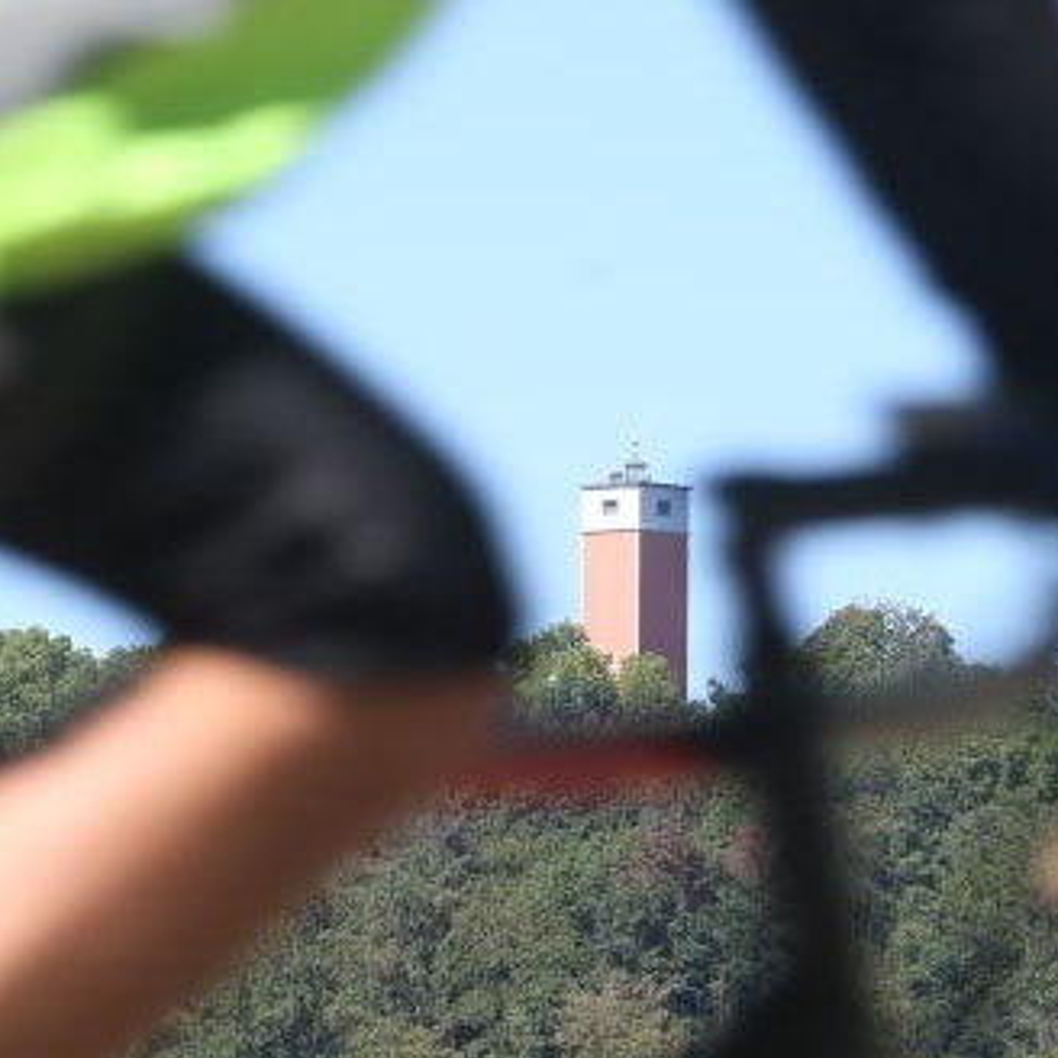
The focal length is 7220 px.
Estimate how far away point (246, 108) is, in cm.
287.4
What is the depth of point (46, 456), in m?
2.892
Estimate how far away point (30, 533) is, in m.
2.921
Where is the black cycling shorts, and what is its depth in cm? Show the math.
Position in the image: (259, 501)
Opposite edges: (85, 424), (504, 617)
Span in the image = √((504 - 85)² + (617 - 424)²) = 461 px
Actual span ≈ 18.5 cm
Distance = focal length × actual span / span in the image = 7220 × 18.5 / 461 = 289.7 cm
